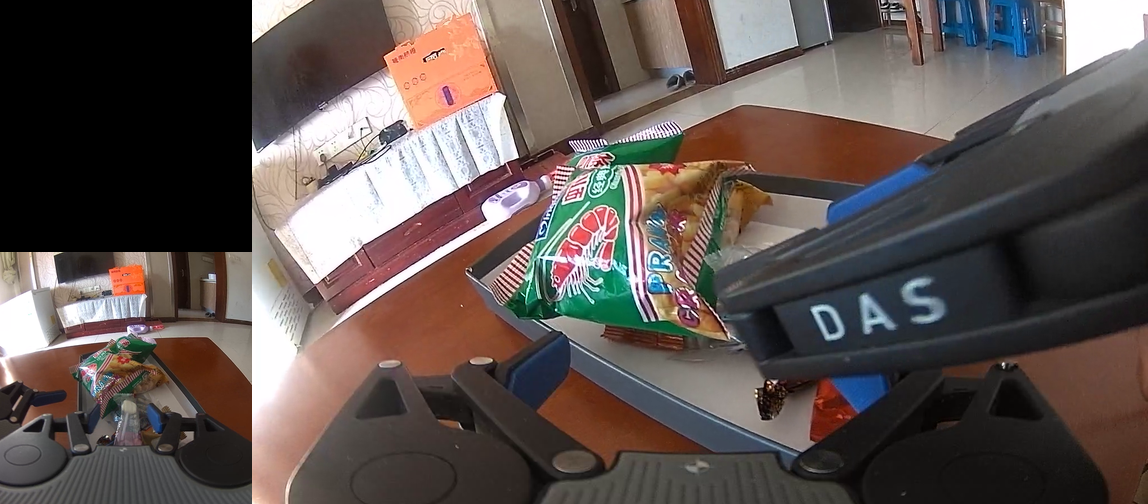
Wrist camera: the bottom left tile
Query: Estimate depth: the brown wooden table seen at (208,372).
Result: Looks like 31 cm.
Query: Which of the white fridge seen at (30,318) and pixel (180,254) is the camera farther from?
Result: Pixel (180,254) sits farther back.
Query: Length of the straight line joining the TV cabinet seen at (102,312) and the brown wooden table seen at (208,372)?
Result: About 174 cm apart.
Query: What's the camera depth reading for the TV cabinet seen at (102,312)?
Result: 173 cm.
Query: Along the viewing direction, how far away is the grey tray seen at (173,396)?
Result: The grey tray seen at (173,396) sits about 26 cm away.
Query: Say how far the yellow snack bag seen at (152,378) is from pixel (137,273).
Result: Looks like 167 cm.
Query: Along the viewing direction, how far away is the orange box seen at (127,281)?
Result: Maybe 147 cm.
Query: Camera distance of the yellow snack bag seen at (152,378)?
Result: 25 cm from the camera.
